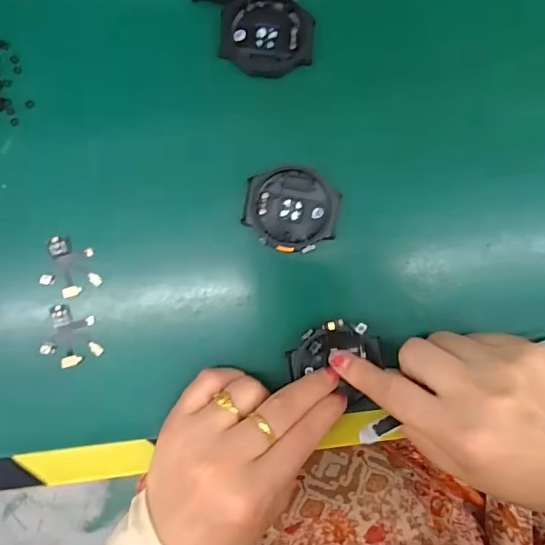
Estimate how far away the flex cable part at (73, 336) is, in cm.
25.7
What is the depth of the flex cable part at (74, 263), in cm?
25.9
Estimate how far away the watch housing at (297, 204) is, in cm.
26.0
